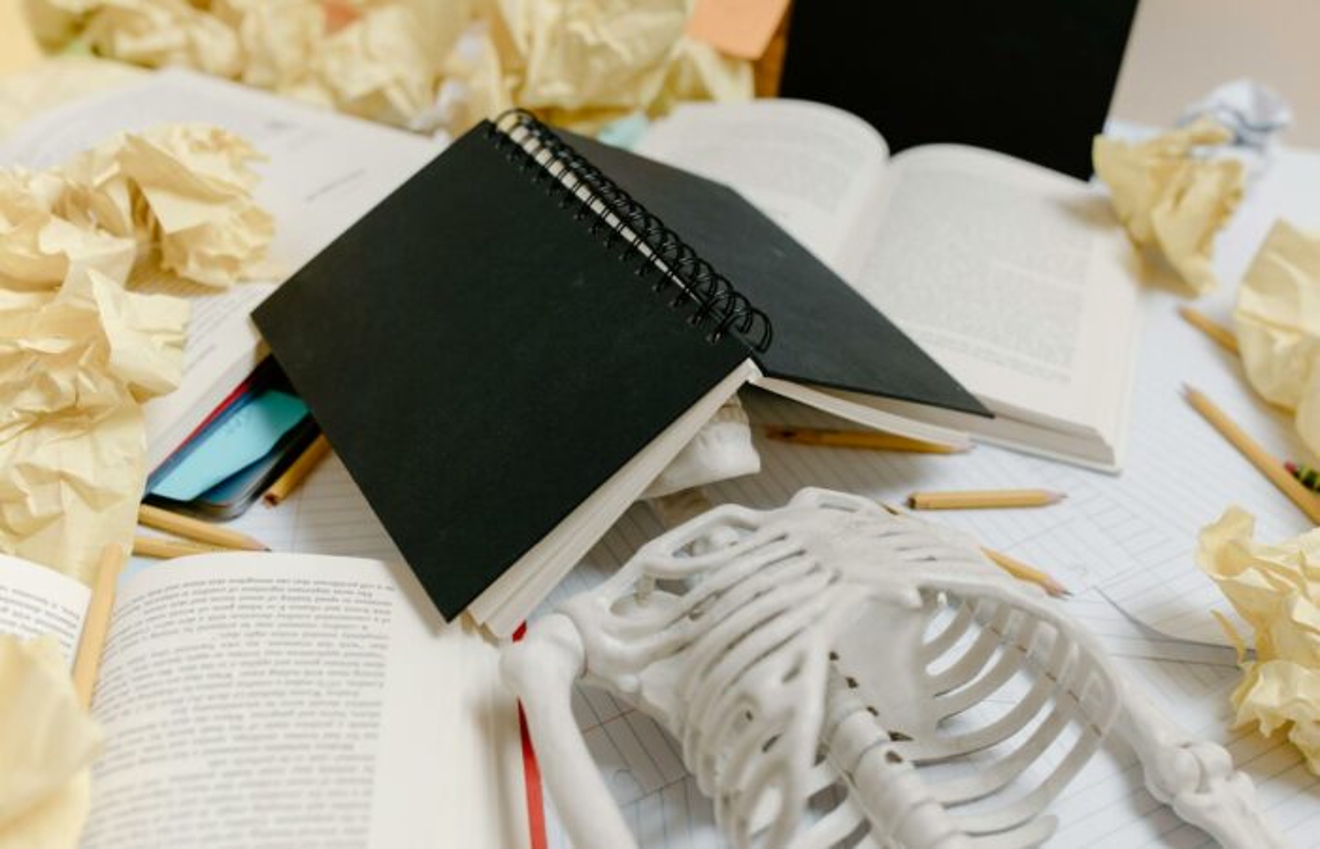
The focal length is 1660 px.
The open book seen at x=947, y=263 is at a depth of 832mm.
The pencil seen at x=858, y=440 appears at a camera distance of 744mm.
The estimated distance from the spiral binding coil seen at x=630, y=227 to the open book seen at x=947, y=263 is 222mm.
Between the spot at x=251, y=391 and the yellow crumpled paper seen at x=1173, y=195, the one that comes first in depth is the spot at x=251, y=391.
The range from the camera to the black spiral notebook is 652mm.
